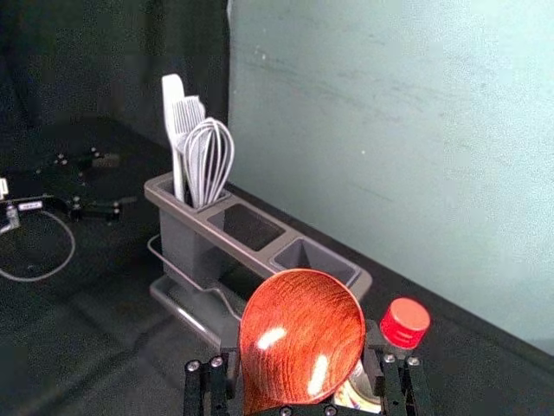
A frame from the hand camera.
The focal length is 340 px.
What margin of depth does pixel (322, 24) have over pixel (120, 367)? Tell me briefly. Looks like 15.1 inches.
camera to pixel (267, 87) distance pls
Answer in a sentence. I'd estimate 34.7 inches.
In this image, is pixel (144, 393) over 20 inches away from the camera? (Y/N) N
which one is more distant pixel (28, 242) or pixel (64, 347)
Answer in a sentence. Pixel (28, 242) is more distant.
